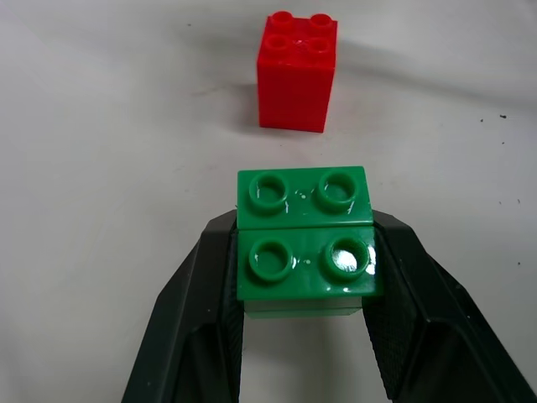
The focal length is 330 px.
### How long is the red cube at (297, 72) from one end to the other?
It's 4.4 cm long.

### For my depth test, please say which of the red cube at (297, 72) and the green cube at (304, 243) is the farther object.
I think the red cube.

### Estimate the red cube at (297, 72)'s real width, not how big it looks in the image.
2.8 cm, roughly.

